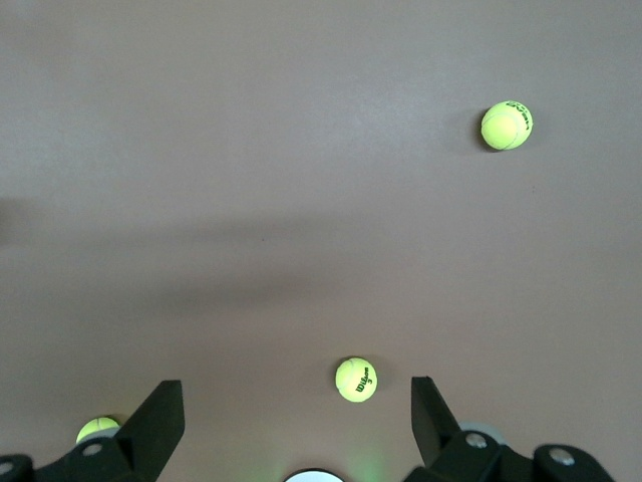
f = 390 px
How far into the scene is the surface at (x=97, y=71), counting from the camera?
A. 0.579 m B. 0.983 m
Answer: A. 0.579 m
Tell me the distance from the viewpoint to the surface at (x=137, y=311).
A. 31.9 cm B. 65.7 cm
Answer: B. 65.7 cm
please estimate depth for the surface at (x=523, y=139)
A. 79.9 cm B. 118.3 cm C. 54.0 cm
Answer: C. 54.0 cm
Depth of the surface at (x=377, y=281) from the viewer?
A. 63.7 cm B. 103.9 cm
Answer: A. 63.7 cm
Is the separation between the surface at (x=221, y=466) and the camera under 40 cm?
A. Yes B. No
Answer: B. No
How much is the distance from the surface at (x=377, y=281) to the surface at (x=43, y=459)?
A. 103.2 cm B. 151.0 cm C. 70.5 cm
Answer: C. 70.5 cm
